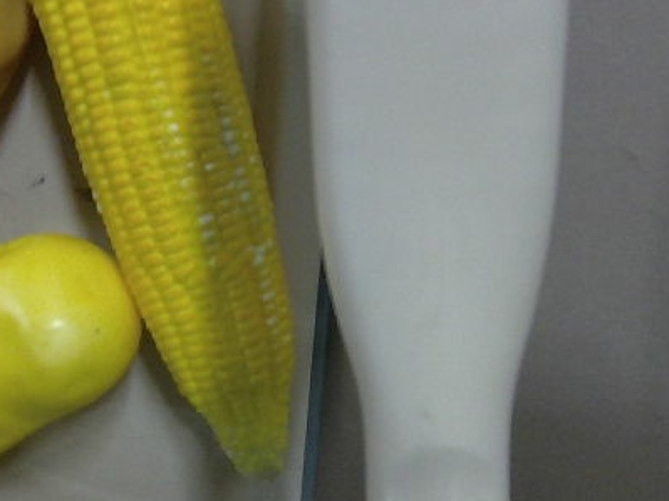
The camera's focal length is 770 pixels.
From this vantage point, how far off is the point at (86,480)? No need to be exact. 27 cm.
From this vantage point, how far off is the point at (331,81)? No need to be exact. 11 cm.
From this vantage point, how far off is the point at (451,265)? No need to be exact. 11 cm.
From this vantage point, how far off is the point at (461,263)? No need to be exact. 11 cm.
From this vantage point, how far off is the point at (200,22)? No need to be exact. 22 cm.
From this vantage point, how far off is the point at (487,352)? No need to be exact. 11 cm.
